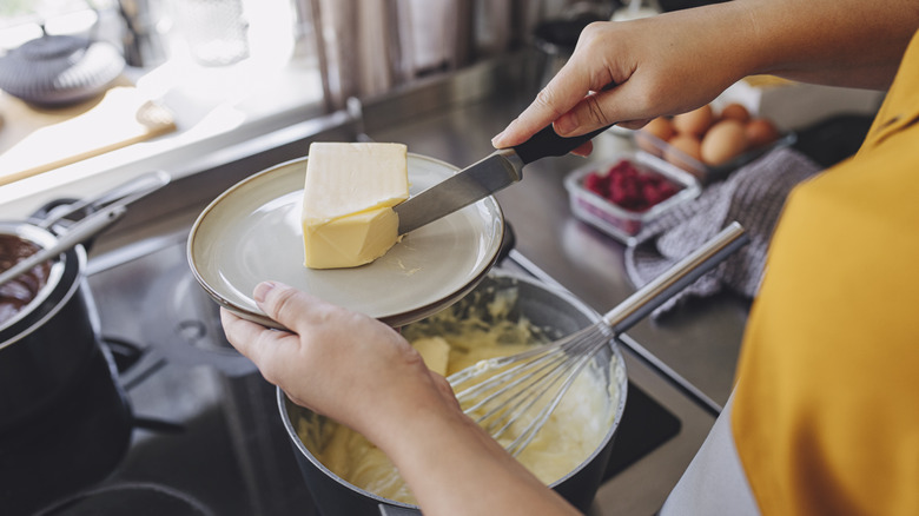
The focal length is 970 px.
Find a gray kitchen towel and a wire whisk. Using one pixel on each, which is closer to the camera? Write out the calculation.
Gray kitchen towel: pixel (711, 218), depth ≈ 90.8 cm
Wire whisk: pixel (562, 359), depth ≈ 71.0 cm
Compare the depths: 71.0 < 90.8
Answer: wire whisk
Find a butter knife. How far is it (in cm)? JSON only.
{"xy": [482, 178], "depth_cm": 60.5}
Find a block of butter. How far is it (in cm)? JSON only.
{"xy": [351, 202], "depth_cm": 59.8}
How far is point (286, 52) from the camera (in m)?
1.230
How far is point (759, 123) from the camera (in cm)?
105.5
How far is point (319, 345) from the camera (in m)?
0.529
